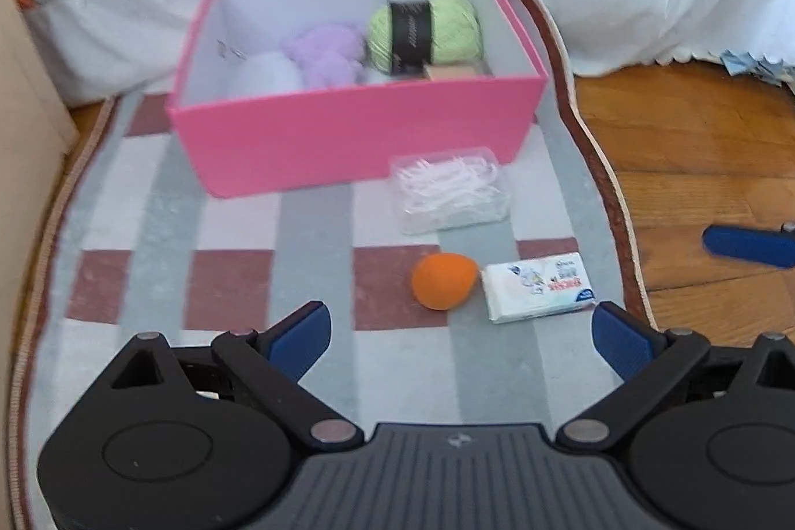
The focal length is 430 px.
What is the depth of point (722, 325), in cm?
33.5
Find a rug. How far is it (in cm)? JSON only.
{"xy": [146, 252], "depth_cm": 29.3}
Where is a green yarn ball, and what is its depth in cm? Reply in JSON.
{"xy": [457, 33], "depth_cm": 40.1}
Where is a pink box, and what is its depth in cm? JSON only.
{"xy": [252, 132], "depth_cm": 28.3}
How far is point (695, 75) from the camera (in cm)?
57.3
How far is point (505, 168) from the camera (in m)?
0.396
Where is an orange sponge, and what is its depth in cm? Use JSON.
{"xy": [441, 278], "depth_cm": 29.1}
